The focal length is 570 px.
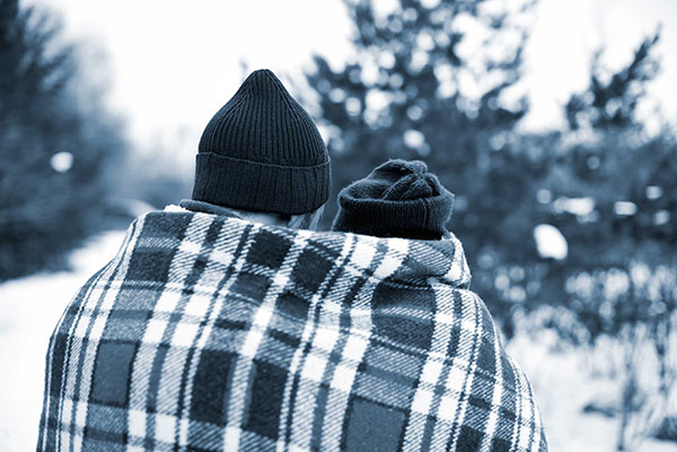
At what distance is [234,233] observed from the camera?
1.19 meters

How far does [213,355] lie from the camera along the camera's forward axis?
110 centimetres

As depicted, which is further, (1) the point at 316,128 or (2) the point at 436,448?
(1) the point at 316,128

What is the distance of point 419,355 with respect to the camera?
3.95 feet

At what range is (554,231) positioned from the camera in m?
5.24

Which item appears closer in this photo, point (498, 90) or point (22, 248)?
point (498, 90)

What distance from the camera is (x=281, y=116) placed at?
141 cm

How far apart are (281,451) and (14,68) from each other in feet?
35.0

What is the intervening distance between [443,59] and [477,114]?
2.36 feet

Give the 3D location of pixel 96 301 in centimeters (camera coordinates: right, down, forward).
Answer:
(-52, 16, 123)

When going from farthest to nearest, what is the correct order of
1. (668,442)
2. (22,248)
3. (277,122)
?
(22,248) → (668,442) → (277,122)

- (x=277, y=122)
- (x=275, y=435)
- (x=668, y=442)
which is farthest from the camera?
(x=668, y=442)

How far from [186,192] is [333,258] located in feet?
84.7

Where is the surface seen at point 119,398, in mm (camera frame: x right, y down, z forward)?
(-434, 340, 1128)

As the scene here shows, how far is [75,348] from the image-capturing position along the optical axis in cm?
121

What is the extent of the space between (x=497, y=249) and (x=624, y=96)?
200 cm

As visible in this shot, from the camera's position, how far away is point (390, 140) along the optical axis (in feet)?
18.3

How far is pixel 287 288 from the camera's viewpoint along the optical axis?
46.2 inches

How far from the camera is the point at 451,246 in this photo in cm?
133

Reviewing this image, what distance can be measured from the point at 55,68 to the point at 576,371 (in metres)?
10.6

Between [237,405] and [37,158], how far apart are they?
37.4 feet

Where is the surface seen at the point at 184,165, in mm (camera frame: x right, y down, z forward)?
(-8752, -3430, 32438)

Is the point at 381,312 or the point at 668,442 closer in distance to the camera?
the point at 381,312
